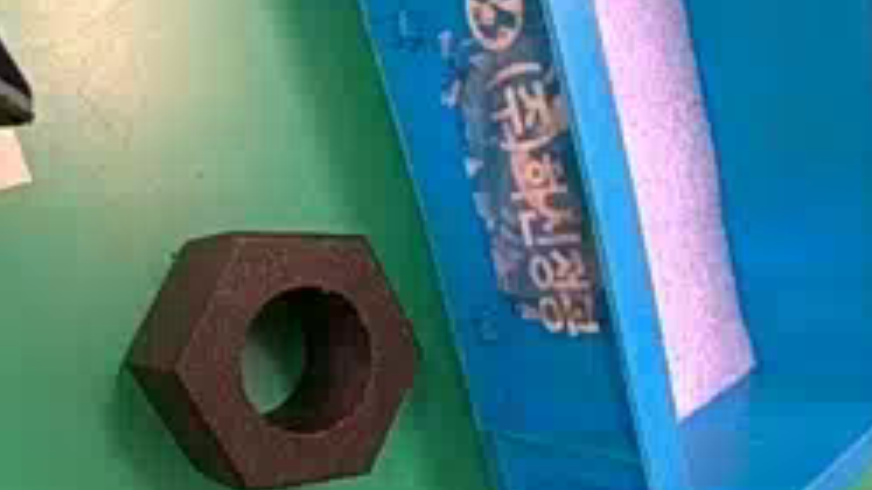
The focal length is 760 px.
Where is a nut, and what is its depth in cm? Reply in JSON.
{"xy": [208, 320], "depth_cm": 23.8}
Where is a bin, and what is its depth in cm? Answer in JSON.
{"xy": [611, 243], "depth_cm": 25.6}
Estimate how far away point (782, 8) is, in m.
0.38
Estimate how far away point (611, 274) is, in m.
0.26
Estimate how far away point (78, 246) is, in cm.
26.4
